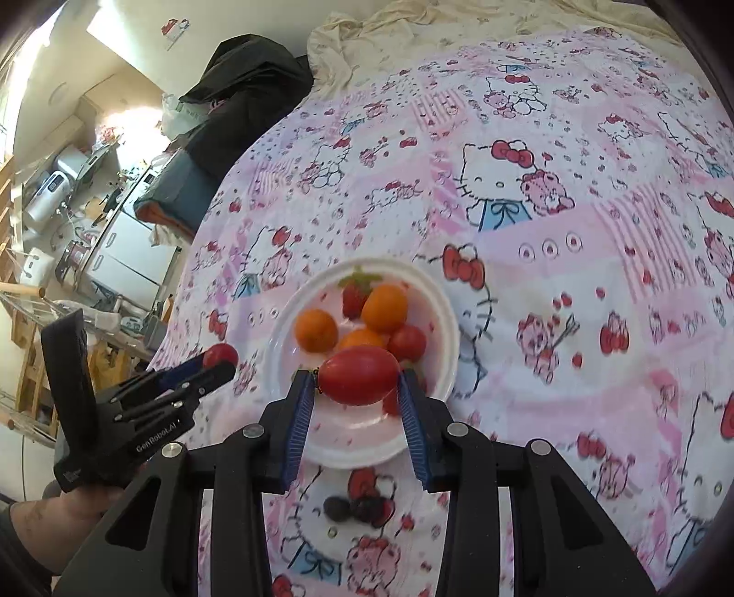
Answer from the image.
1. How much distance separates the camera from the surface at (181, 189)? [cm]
49.1 cm or so.
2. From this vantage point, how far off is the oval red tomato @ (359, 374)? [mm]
About 121 mm from the camera.
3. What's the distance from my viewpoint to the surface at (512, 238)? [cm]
Roughly 20.9 cm.
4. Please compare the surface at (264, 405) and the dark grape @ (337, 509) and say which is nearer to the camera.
The dark grape @ (337, 509) is nearer.
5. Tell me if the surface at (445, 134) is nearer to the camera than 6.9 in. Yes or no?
No.
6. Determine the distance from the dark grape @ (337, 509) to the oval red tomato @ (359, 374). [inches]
Looks like 6.0 in.
